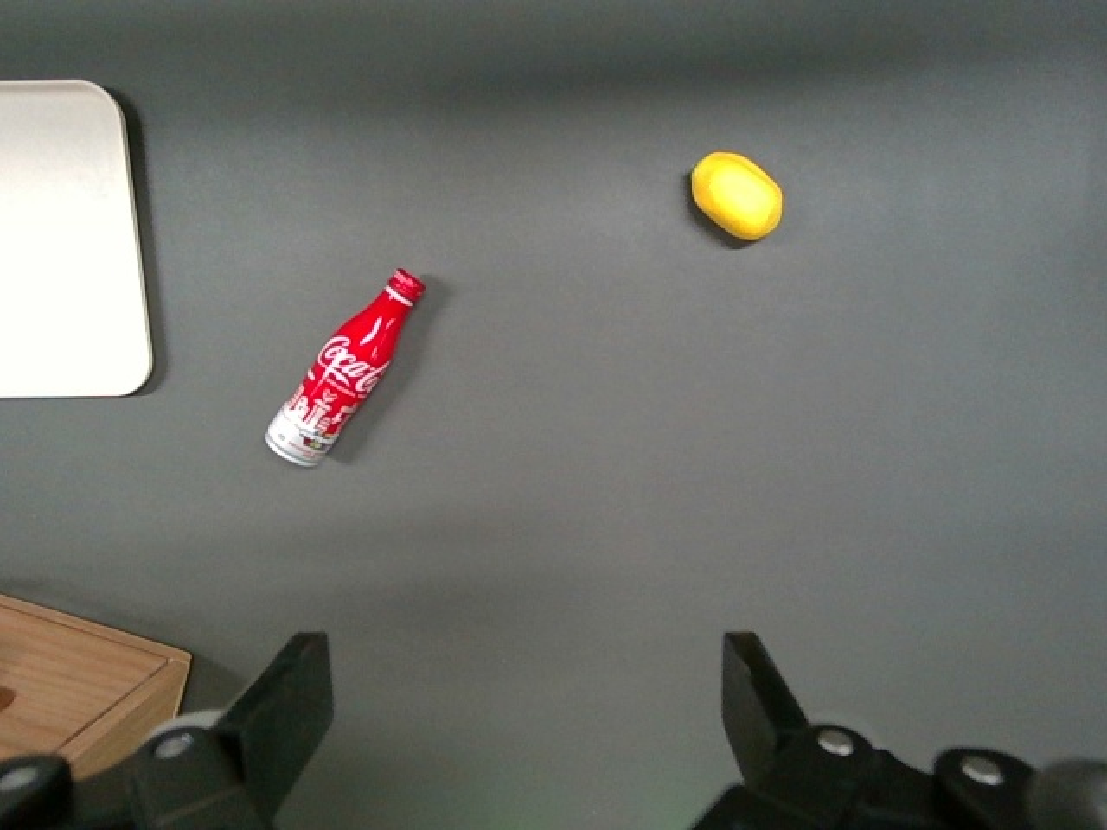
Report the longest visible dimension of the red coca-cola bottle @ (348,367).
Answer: 190 mm
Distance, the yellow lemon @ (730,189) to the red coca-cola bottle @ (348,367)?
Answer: 339 mm
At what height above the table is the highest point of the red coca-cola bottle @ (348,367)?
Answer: 55 mm
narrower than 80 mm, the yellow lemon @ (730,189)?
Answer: Yes
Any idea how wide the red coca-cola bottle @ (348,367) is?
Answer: 51 mm
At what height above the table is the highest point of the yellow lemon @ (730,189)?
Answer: 41 mm
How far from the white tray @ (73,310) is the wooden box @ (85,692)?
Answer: 333 mm
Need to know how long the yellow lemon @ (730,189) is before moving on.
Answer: 82 mm
